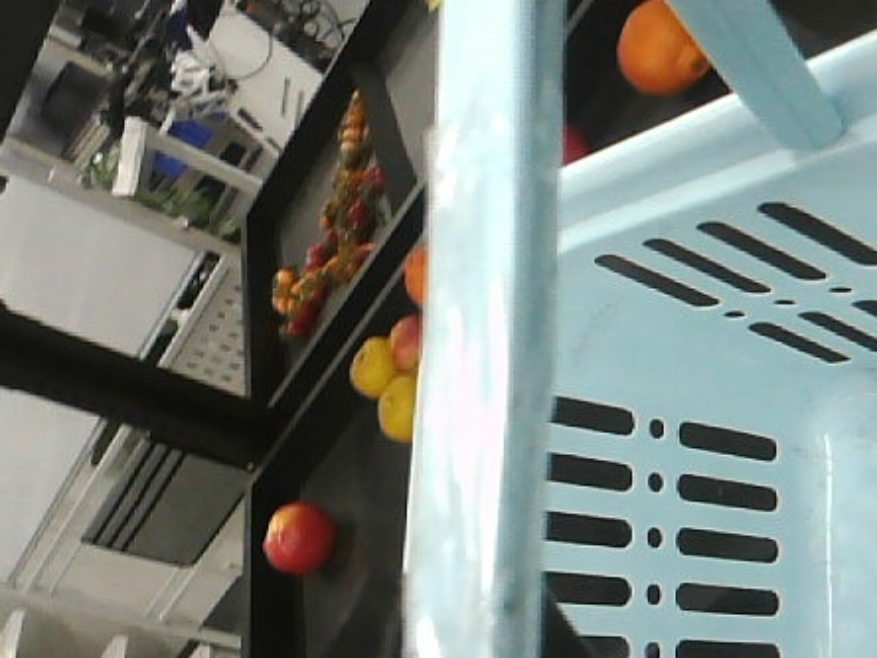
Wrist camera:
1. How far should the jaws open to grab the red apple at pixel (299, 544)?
0.3 ft
